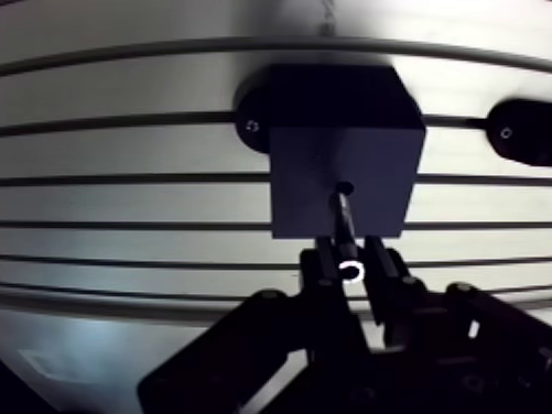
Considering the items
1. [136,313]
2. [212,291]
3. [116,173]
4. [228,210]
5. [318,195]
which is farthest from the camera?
[136,313]

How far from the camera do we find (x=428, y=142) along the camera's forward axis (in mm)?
275

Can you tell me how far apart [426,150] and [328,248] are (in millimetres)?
154

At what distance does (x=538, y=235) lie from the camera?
1.109 feet

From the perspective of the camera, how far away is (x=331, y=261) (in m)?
0.153

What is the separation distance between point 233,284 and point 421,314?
0.952 ft

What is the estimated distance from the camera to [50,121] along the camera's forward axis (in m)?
0.264

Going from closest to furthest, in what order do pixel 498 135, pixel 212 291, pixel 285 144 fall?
1. pixel 285 144
2. pixel 498 135
3. pixel 212 291

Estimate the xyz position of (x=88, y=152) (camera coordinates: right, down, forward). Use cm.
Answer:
(-13.5, -4.0, 28.4)

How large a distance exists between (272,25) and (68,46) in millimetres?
126

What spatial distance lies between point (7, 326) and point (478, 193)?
1.809 feet

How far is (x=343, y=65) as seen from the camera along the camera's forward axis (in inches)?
9.38

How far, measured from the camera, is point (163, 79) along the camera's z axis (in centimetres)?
24.6

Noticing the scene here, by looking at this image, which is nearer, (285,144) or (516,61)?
(285,144)

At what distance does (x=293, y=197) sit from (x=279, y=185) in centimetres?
1.1

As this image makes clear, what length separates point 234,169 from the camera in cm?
29.4

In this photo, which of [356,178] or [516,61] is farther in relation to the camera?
[516,61]

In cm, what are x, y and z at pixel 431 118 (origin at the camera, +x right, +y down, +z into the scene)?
(10.5, -6.0, 26.9)

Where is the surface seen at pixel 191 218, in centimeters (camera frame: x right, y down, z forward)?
(-6.6, 0.9, 32.8)

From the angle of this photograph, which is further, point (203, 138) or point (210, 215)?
point (210, 215)

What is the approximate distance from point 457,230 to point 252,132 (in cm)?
19.6

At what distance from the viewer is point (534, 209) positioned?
1.033 ft

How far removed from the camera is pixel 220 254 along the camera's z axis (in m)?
0.357
